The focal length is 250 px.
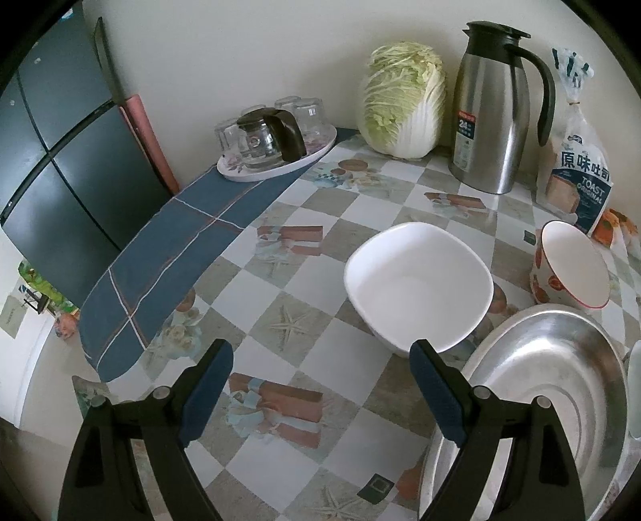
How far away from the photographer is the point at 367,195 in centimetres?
34.0

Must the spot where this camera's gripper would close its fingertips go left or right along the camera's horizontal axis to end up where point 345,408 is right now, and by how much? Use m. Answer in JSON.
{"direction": "right", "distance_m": 0.022}

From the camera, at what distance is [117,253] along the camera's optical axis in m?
0.97

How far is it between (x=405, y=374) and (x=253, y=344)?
0.15 m

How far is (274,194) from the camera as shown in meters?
0.38

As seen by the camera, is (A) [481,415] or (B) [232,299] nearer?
(A) [481,415]

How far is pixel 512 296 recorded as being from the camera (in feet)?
0.68

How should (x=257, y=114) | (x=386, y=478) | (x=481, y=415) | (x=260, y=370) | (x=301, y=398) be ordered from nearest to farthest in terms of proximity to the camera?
(x=481, y=415) → (x=386, y=478) → (x=301, y=398) → (x=260, y=370) → (x=257, y=114)

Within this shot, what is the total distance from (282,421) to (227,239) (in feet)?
0.84

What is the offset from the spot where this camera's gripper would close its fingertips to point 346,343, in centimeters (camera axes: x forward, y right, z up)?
(9.0, 2.5, -2.8)

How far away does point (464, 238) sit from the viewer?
0.26 metres

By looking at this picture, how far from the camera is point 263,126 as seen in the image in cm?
37.9

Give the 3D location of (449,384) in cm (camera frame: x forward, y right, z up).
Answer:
(7.2, 4.6, -3.9)

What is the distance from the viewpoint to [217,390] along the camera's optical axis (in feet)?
0.28

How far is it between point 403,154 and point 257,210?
262 mm

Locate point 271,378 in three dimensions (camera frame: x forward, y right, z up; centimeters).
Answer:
(21.1, -4.5, -9.5)

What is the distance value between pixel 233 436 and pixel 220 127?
1.828ft

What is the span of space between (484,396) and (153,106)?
143.5 centimetres

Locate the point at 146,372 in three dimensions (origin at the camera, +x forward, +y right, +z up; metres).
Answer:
(0.233, -0.214, -0.120)

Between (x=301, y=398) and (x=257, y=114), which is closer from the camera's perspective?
(x=301, y=398)

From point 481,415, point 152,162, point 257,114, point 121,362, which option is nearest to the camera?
point 481,415

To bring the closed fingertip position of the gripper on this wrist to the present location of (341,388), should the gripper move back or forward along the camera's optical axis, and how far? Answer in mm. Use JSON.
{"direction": "forward", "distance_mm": 65}

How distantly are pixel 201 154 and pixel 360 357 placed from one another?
3.568ft

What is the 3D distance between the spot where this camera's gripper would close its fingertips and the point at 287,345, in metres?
0.11

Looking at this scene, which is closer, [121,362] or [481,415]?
[481,415]

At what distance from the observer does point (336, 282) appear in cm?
26.3

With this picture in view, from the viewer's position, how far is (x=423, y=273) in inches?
9.08
